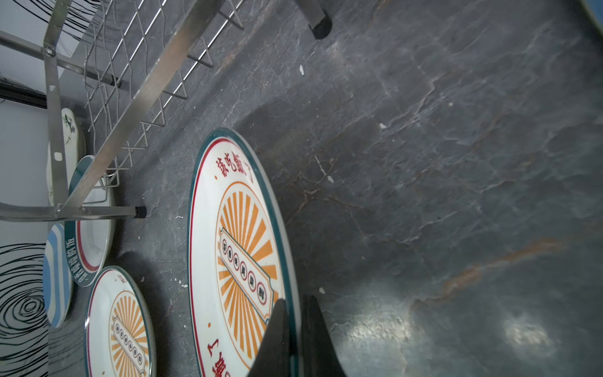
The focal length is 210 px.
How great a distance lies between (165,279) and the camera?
0.260 metres

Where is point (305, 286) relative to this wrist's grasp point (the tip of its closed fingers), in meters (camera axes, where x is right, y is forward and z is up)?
(0.009, 0.069, -0.021)

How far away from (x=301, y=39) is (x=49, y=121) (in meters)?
0.314

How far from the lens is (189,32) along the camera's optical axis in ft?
0.401

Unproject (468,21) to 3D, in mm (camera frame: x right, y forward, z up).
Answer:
(99, 119, 88)

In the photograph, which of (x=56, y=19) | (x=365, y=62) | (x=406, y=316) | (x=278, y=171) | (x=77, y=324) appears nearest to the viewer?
(x=406, y=316)

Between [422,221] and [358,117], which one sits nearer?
[422,221]

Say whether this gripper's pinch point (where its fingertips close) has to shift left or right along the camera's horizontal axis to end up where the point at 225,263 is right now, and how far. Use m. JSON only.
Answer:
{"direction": "left", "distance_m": 0.060}

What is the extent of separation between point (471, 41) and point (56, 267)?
30.27 inches

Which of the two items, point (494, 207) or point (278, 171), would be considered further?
point (278, 171)

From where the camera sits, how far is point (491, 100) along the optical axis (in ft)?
0.369

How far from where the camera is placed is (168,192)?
0.266 meters

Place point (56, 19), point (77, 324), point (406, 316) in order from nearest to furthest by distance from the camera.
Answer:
1. point (406, 316)
2. point (56, 19)
3. point (77, 324)

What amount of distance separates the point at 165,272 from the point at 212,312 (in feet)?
0.350

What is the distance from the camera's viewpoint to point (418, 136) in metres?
0.129

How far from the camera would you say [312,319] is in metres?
0.076

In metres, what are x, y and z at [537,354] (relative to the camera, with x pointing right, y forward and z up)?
(0.115, 0.100, -0.074)

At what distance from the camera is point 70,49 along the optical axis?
0.540 m

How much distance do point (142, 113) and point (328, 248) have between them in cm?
16.4

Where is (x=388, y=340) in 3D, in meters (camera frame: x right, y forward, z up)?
(0.059, 0.132, -0.090)

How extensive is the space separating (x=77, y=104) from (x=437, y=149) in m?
0.691

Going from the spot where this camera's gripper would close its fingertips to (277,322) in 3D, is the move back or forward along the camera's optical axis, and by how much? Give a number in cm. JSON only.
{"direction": "back", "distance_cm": 1.9}

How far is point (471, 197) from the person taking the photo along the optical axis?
115 millimetres

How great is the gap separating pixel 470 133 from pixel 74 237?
591 millimetres

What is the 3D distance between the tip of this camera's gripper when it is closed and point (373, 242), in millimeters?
72

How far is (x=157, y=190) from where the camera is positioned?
279mm

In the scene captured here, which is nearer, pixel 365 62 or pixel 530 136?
pixel 530 136
